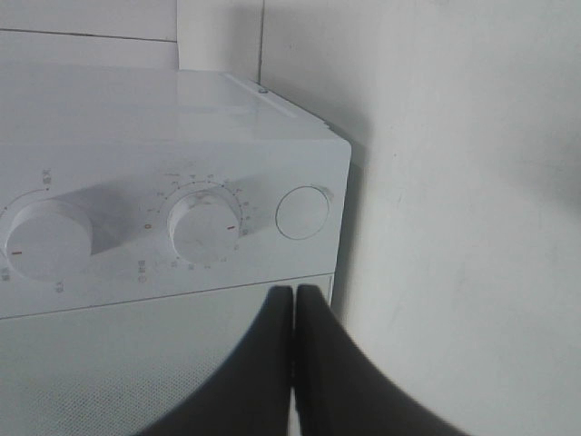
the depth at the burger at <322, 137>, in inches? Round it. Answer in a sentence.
I can't find the burger in this picture.
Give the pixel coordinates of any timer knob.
<204, 228>
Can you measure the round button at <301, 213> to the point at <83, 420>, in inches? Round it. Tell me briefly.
Close to 7in.
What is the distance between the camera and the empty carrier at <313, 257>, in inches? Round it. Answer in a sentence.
I'd need a view that shows the empty carrier, and this one doesn't.
